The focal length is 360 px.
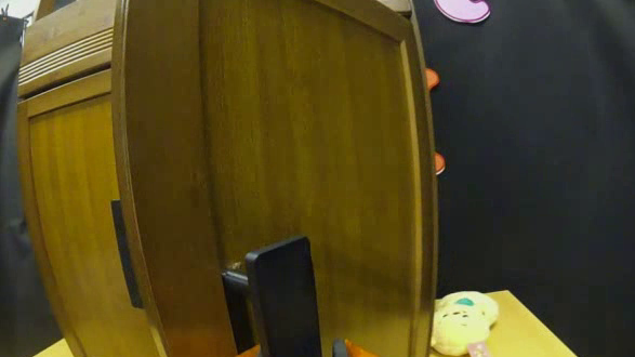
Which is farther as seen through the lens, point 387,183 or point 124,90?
point 387,183

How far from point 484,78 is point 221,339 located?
0.809m

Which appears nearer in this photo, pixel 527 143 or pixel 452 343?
pixel 452 343

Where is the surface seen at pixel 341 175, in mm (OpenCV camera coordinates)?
(14, -2, 200)

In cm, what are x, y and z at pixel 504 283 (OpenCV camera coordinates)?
(47.3, 28.9, 73.9)

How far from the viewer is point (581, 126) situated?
2.110ft

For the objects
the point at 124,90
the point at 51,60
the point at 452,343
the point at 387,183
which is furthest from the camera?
the point at 452,343

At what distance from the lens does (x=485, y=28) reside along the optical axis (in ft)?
2.295

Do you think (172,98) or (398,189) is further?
(398,189)

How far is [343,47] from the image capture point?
207 millimetres

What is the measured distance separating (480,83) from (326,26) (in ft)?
2.181

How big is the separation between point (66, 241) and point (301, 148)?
345mm

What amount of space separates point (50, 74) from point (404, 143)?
16.04 inches

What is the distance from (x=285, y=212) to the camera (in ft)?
0.537

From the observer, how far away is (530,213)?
2.328 feet

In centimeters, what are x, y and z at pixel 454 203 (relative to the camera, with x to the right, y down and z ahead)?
(32.4, 6.4, 77.0)

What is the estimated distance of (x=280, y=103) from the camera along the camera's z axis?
166 mm

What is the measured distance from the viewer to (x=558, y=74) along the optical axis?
64.8cm

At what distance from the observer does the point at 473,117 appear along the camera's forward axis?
29.01 inches

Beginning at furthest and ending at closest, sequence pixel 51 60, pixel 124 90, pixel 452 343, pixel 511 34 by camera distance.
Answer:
1. pixel 511 34
2. pixel 452 343
3. pixel 51 60
4. pixel 124 90

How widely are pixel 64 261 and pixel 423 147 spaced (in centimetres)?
43.2

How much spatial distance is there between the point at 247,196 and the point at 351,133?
8.9cm

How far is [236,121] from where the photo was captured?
14.5 cm
